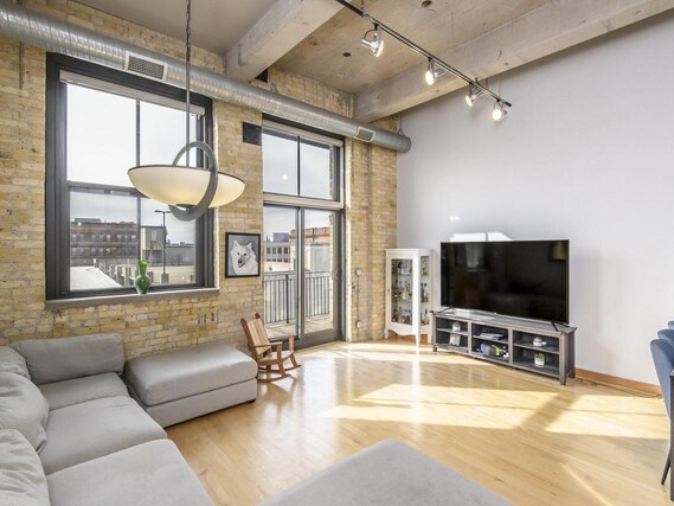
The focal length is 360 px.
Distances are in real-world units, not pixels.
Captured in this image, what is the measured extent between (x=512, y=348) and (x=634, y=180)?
2.30 meters

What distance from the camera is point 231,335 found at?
175 inches

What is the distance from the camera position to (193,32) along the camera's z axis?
12.9 ft

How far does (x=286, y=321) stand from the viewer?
556 centimetres

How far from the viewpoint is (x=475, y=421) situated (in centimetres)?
308

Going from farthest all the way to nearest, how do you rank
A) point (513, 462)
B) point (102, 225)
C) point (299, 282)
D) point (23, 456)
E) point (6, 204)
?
point (299, 282) → point (102, 225) → point (6, 204) → point (513, 462) → point (23, 456)

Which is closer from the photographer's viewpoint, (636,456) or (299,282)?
(636,456)

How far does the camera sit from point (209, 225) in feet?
14.4

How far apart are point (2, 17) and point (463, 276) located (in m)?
5.26

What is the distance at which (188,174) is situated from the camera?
1.74m

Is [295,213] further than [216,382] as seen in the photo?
Yes

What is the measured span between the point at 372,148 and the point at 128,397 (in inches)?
187

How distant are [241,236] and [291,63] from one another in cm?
239

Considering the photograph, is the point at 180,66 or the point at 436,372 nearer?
the point at 180,66

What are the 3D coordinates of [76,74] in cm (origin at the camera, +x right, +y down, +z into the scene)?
(-256, -176, 360)

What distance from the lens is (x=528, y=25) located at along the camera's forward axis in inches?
143

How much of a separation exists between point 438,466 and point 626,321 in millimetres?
3378

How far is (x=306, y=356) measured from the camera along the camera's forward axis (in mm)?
5040

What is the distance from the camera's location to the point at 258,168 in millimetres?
4696

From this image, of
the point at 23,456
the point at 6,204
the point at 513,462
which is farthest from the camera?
the point at 6,204

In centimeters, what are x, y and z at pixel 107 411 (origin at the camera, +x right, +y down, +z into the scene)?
(-159, 110, 253)

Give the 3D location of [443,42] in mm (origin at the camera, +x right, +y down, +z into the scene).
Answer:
(1273, -2508, 4180)

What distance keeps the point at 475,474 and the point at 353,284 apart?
3642mm
